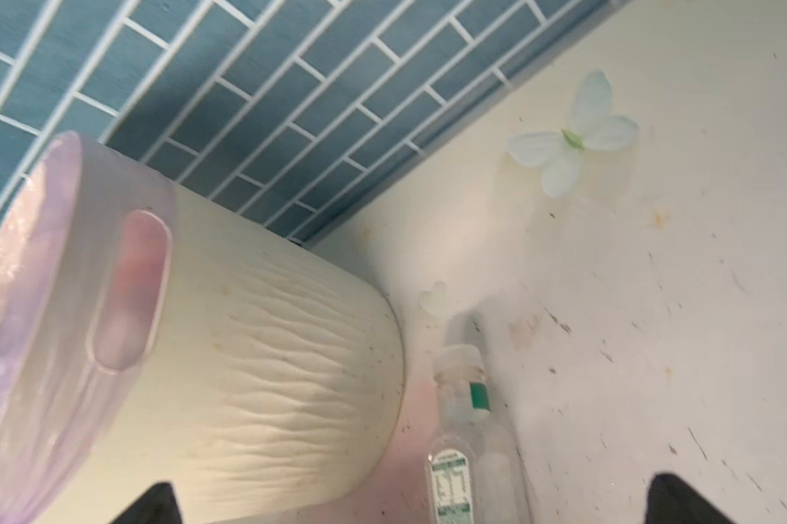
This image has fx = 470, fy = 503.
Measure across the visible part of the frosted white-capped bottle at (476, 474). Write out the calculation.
Actual span ≈ 6.9 cm
Edges: (428, 482), (522, 468)
Span in pixels = √((522 − 428)² + (482 − 468)²) = 95 px
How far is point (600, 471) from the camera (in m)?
0.33
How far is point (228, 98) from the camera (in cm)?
46.5
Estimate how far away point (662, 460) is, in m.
0.31
